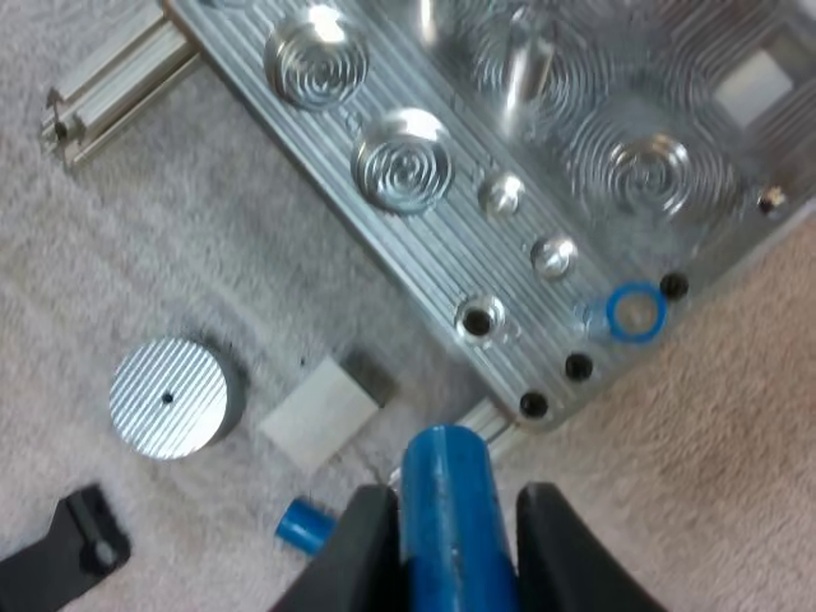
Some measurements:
What width must the gripper clear to close on the round grey metal disc?

about 50 mm

Could you estimate how far the blue cylinder at [304, 528] is from the camera?

about 336 mm

